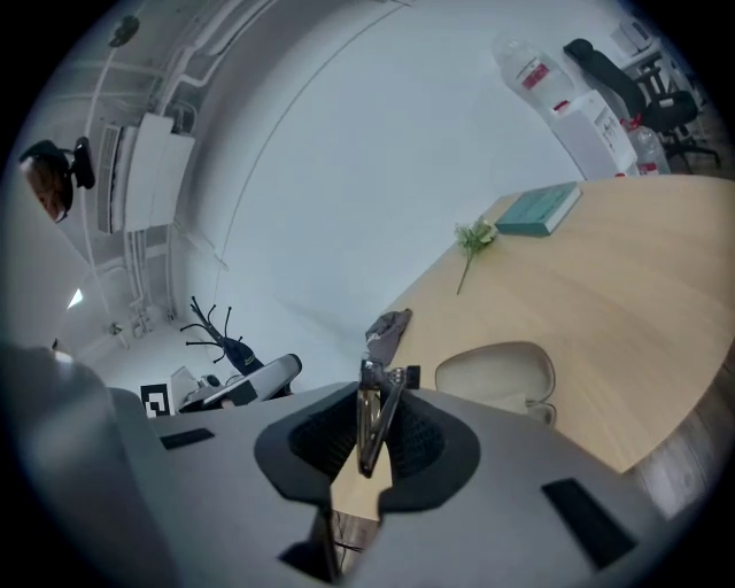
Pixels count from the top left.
How much farther point column 211, row 269 is than point column 414, row 339 from the camera: 3 feet.
In camera coordinates, point column 320, row 358 has a depth of 5 feet.
The distance between the lens and point column 231, row 196 is 4 feet.
The estimated depth of point column 341, row 356 from the camera is 5 feet.
